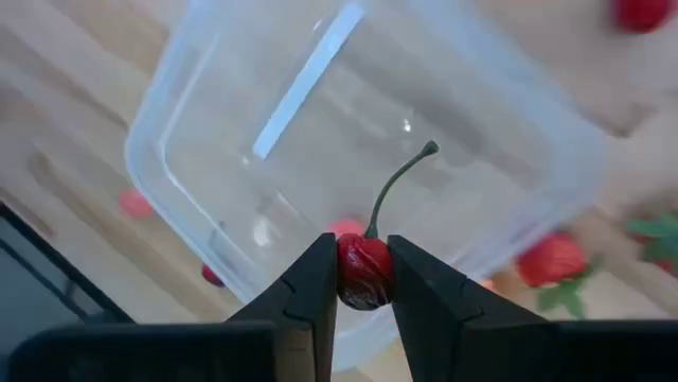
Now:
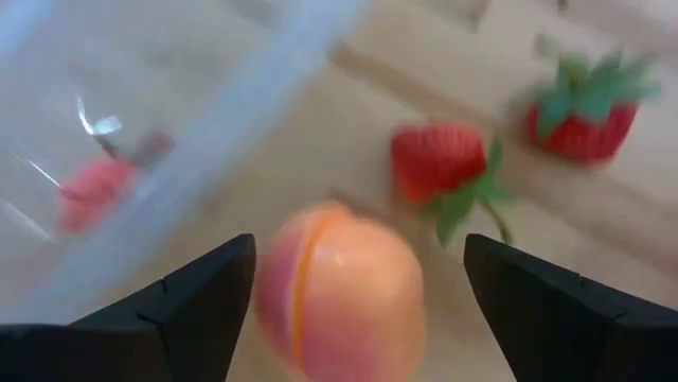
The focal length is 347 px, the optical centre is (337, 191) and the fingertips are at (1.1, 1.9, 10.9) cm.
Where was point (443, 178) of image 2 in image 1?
[551, 278]
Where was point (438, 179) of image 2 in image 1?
[547, 278]
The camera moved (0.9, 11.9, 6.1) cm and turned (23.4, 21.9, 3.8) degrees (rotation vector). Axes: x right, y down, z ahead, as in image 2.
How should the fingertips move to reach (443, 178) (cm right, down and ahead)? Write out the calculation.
Match in image 1: (551, 278)
Lens distortion: small
With the camera's turn undone = (551, 278) rotated by (-23.4, -21.9, -3.8) degrees = (428, 415)
Shift in y = 415 - 178 = 237 px
Pixels from centre = 415 - 191 = 224 px
Depth = (focal length × move down - pixels from centre × move ahead) / shift = (347 × 11.9 - 224 × 6.1) / 237 = (4129.3 - 1366.4) / 237 = 2762.9 / 237 = 11.7 cm
Right of the camera = (x - centre x) × depth / focal length = (443 - 337) × 11.7 / 347 = 3.6 cm
Down from the camera = (y - centre y) × depth / focal length = (178 - 191) × 11.7 / 347 = -0.4 cm
Offset = (right, down, depth) - fingertips = (3.6, -0.4, 11.7) - (1.1, 1.9, 10.9) = (2.5, -2.3, 0.8) cm
Between the fingers? no
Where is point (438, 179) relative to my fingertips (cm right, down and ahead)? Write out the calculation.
Match in image 1: (547, 278)
Lens distortion: small
With the camera's turn undone = (547, 278) rotated by (-23.4, -21.9, -3.8) degrees = (424, 416)
Shift in y = 416 - 179 = 237 px
Pixels from centre = 416 - 191 = 225 px
Depth = (focal length × move down - pixels from centre × move ahead) / shift = (347 × 11.9 - 225 × 6.1) / 237 = (4129.3 - 1372.5) / 237 = 2756.8 / 237 = 11.6 cm
Right of the camera = (x - centre x) × depth / focal length = (438 - 337) × 11.6 / 347 = 3.4 cm
Down from the camera = (y - centre y) × depth / focal length = (179 - 191) × 11.6 / 347 = -0.4 cm
Offset = (right, down, depth) - fingertips = (3.4, -0.4, 11.6) - (1.1, 1.9, 10.9) = (2.3, -2.3, 0.7) cm
Between the fingers? no
